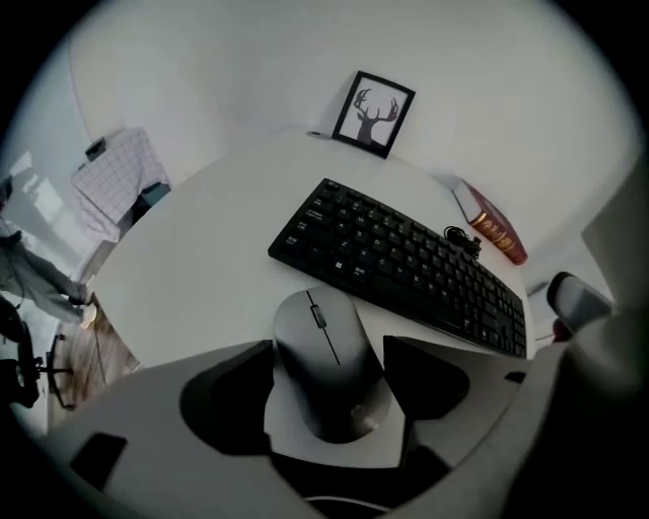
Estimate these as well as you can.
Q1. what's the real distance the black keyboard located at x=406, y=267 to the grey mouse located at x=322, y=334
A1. Around 10.0 cm

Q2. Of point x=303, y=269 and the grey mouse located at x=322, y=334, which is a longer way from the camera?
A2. Point x=303, y=269

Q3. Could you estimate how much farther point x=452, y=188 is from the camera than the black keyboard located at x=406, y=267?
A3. Around 22.5 cm

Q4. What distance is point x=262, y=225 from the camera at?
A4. Around 14.4 cm

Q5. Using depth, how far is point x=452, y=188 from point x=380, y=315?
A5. Around 49.9 cm

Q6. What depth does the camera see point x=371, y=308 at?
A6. Around 12.6 cm

